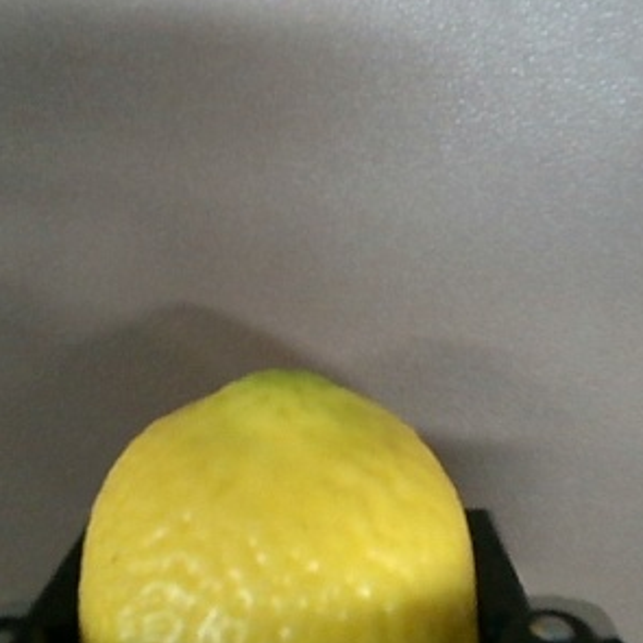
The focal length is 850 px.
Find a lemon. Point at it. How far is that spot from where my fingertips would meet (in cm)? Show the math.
Where the fingertips would meet: at (294, 543), depth ≈ 16.4 cm
Lemon: at (280, 580), depth ≈ 10.8 cm
Ahead = object depth - fingertip depth = 10.8 - 16.4 = -5.6 cm
Right of the fingertips ≈ 0.2 cm
Down from the fingertips ≈ -1.6 cm
Distance = √(ahead² + right² + down²) = √((-5.6)² + 0.2² + (-1.6)²) = 5.8 cm
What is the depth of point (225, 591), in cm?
10.7
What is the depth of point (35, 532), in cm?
16.3
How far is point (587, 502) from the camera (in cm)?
16.8
